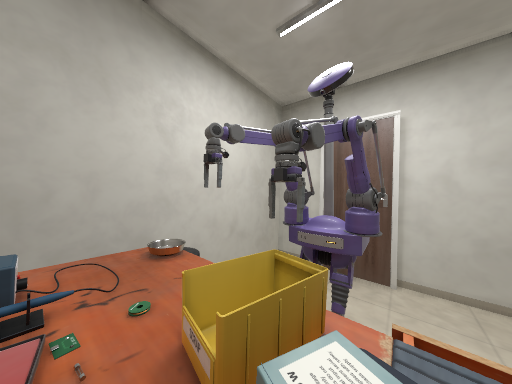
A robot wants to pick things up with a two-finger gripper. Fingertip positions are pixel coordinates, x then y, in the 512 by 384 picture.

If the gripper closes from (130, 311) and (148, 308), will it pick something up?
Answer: No

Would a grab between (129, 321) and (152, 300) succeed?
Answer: Yes

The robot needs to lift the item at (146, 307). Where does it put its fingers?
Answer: [[121, 314], [156, 305]]

